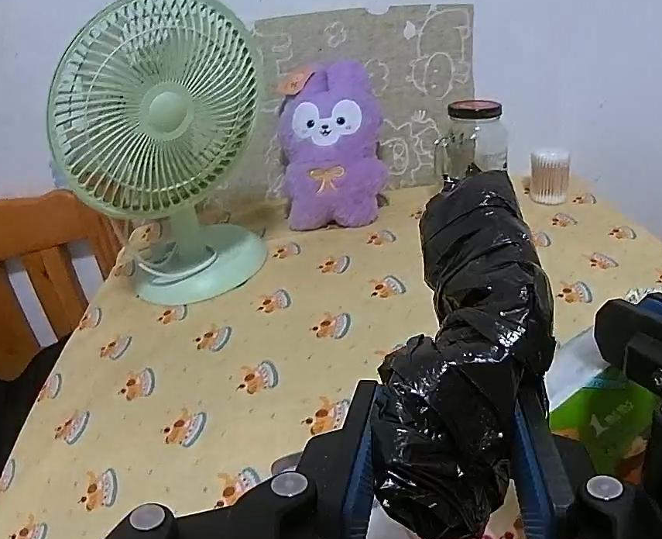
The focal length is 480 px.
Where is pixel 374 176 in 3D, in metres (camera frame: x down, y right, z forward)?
(-0.120, 0.054, 0.611)

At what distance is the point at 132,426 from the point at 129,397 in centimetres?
3.8

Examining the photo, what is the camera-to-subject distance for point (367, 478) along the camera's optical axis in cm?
8.9

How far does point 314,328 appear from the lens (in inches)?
17.38

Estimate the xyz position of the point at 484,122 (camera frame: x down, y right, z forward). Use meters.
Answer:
(-0.189, 0.190, 0.568)

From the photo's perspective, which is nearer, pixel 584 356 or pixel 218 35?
pixel 584 356

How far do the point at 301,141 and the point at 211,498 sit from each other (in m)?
0.45

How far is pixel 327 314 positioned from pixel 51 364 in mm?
641

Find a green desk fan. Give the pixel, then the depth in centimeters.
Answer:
(158, 133), 39.3 centimeters

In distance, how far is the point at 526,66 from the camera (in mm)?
637

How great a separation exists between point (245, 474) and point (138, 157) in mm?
277

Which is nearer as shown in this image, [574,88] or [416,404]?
[416,404]

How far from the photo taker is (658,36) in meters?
0.60

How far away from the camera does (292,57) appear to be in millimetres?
631

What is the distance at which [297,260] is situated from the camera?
0.57 metres

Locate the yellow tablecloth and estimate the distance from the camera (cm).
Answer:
(220, 350), 43.2 cm

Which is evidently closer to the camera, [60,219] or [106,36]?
[106,36]

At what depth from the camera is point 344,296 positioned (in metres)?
0.48

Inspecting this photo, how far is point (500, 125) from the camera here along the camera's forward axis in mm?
578
